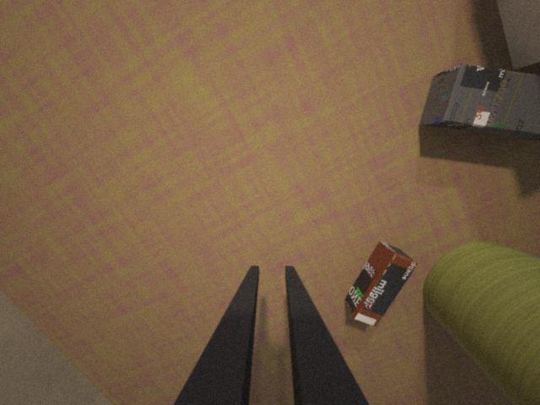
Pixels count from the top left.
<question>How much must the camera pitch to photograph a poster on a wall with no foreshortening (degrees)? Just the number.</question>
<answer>75</answer>
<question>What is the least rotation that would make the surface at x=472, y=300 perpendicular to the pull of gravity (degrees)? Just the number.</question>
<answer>89</answer>
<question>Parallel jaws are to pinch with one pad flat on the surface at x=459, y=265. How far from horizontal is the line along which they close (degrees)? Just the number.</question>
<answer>1</answer>
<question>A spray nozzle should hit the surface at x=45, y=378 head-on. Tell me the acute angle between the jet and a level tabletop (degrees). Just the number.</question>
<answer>0</answer>
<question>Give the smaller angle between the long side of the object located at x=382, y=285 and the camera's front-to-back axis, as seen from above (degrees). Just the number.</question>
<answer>20</answer>
